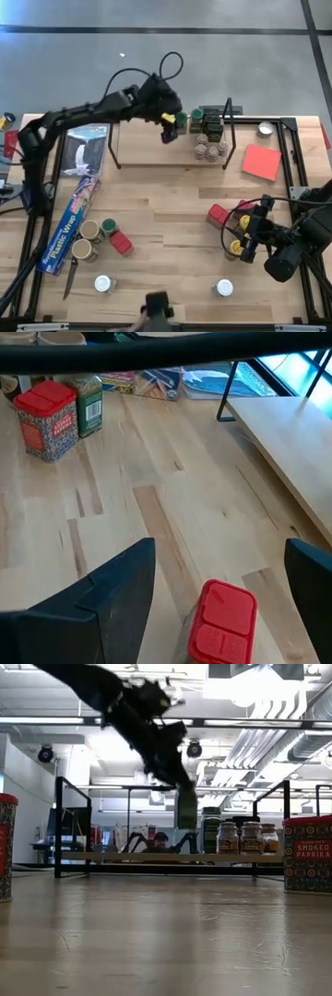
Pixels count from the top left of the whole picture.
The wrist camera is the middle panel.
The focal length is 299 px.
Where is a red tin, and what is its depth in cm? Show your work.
Position in the image: (222, 620)
Edges: (193, 619), (254, 627)
Apparent size = sqrt((254 - 193)^2 + (627 - 619)^2) = 62 px
Physical size: about 4.9 cm
Distance = focal length * physical size / apparent size = 299 * 4.9 / 62 = 23.6 cm
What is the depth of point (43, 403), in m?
0.350
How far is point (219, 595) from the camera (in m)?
0.243
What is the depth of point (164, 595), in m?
0.318
